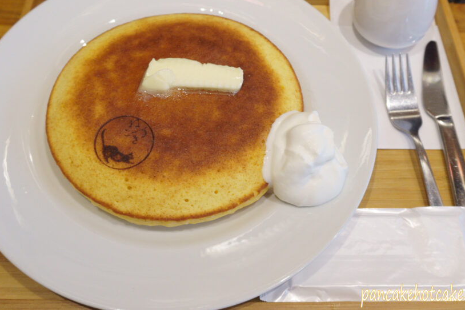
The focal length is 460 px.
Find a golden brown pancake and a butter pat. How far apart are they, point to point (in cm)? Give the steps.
Golden brown pancake: at (172, 128), depth ≈ 27.2 cm
Butter pat: at (190, 76), depth ≈ 28.1 cm
Difference in the image plane ≈ 3.3 cm
Depth difference = 28.1 - 27.2 = 0.9 cm
Distance = sqrt(difference in the image plane^2 + depth difference^2) = sqrt(3.3^2 + 0.9^2) = 3.4 cm
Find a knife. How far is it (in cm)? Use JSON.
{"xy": [445, 127], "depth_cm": 31.4}
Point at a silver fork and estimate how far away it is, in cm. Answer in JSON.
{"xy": [408, 117], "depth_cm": 31.6}
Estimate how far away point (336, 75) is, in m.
0.308
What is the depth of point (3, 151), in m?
0.277
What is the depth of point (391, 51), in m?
0.350
